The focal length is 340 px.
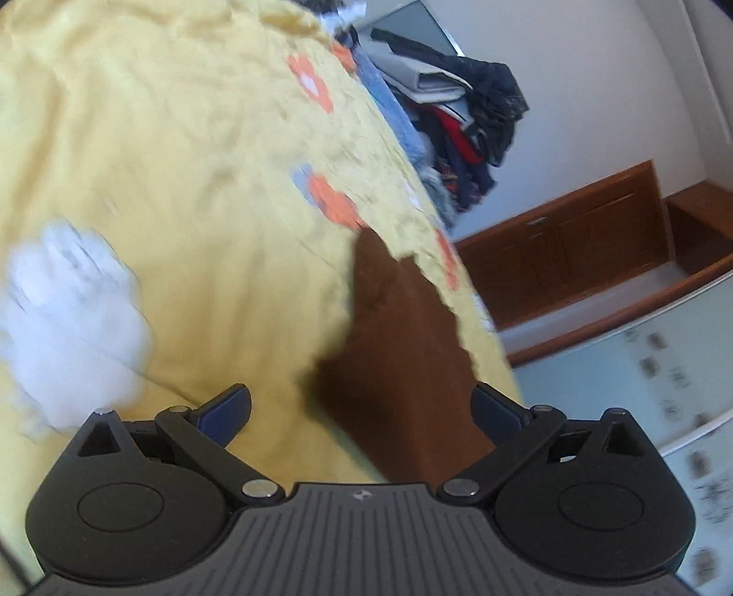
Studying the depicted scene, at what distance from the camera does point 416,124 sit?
171.3 centimetres

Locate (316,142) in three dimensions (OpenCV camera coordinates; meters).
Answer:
(-0.042, -0.152, 0.291)

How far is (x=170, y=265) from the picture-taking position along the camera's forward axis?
0.410ft

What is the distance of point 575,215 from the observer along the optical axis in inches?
84.80

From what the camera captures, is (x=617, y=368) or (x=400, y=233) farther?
(x=617, y=368)

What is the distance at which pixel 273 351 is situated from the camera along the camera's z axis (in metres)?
0.163

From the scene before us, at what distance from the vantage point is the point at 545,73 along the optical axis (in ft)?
5.564

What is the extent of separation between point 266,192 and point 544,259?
2.666 m

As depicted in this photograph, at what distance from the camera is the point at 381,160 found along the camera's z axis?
0.459m

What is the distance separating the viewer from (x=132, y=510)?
45 mm

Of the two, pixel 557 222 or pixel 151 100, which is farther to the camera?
pixel 557 222

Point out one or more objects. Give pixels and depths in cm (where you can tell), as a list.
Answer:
- blurred white garment [69, 321]: 8.1 cm
- brown garment [403, 330]
- yellow bedspread [183, 184]: 14.2 cm

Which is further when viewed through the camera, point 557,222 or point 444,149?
point 557,222

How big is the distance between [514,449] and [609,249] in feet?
9.647

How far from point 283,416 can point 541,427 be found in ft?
0.375

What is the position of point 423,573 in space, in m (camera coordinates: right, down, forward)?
(0.009, 0.040, 0.039)

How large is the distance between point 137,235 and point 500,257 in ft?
8.659

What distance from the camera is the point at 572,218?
2.171 m
